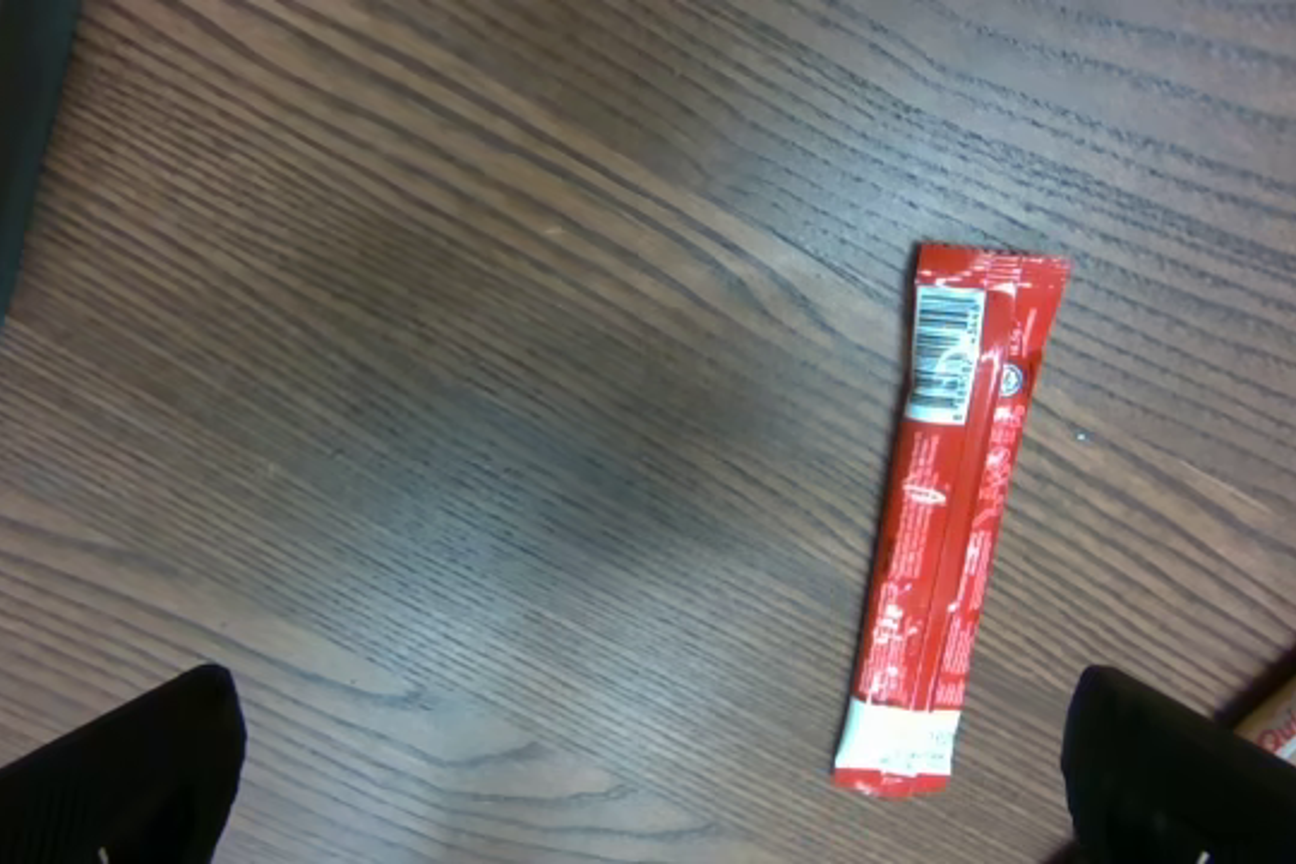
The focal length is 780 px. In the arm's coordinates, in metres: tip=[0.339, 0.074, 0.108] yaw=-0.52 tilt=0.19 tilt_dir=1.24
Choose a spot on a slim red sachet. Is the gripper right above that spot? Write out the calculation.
Slim red sachet: at (987, 291)
Going straight down, the gripper lands at: (655, 442)
Error right in the picture: about 0.079 m
Error up in the picture: about 0.042 m
Picture right, in the arm's axes = (cos(yaw), sin(yaw)) = (cos(-0.52), sin(-0.52)) = (0.868, -0.497)
Picture up, in the arm's axes = (-sin(yaw), cos(yaw)) = (0.497, 0.868)
Move = error right * picture right + error up * picture up = 0.079 * (0.868, -0.497) + 0.042 * (0.497, 0.868) = (0.089, -0.003) m
New position = tip + move = (0.339, 0.074) + (0.089, -0.003) = (0.428, 0.071) m
Distance to move = sqrt(0.089^2 + (-0.003)^2) = 0.089 m
Lined up (within 0.02 m)? 0.089 >= 0.02, so no
